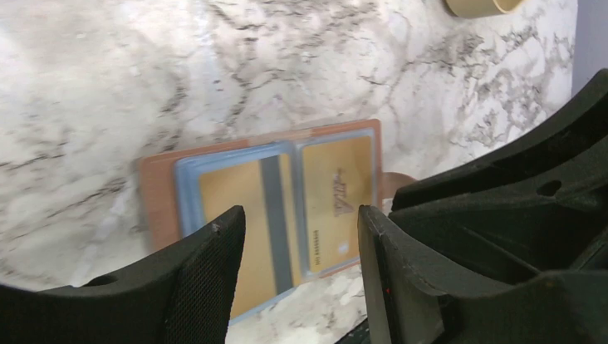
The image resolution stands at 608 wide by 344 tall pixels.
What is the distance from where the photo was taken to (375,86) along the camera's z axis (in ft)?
0.863

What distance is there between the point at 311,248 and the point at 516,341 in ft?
0.646

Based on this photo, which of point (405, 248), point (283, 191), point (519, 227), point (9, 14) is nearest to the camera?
point (405, 248)

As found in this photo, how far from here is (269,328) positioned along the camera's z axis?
23.8 cm

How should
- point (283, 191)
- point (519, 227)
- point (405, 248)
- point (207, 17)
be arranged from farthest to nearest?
point (283, 191) > point (207, 17) > point (519, 227) > point (405, 248)

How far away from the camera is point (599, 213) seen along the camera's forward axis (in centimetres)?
13.7

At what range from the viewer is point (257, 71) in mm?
202

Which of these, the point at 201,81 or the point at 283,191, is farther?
the point at 283,191

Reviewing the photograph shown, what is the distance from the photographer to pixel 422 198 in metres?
0.197

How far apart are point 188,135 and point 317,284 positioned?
142 millimetres

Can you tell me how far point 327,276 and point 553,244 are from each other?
141 mm

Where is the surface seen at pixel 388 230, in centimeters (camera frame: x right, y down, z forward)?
(2.6, 1.8, 11.0)

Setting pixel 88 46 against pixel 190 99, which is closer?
pixel 88 46

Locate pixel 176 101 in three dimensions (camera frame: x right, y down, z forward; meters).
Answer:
(-0.062, -0.034, 0.177)

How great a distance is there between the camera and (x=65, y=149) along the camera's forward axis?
0.501 feet

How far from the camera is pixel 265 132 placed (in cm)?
21.0

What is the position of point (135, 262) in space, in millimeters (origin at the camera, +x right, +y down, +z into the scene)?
(-41, 22, 89)

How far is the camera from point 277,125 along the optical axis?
21.6cm

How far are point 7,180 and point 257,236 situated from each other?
0.112 m

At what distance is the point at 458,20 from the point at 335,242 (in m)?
0.231

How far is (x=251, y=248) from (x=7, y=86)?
0.419 ft

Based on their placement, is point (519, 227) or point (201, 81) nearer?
point (519, 227)

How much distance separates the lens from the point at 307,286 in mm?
254
